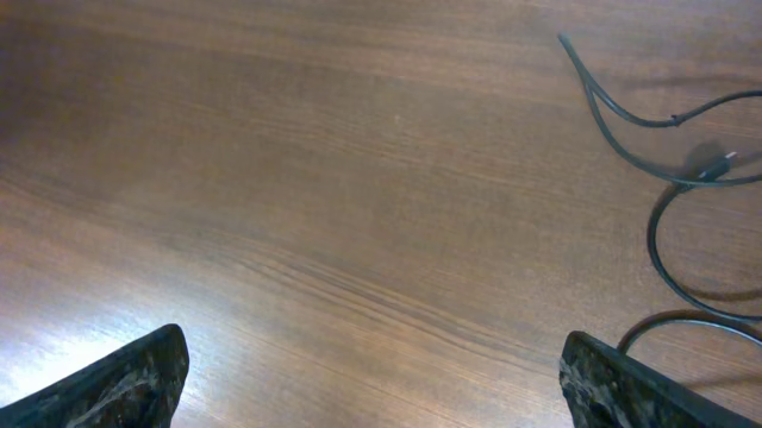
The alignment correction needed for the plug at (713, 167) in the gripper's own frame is 31.9 centimetres to the right and 4.1 centimetres down.
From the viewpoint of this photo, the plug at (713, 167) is 36.5 centimetres away.
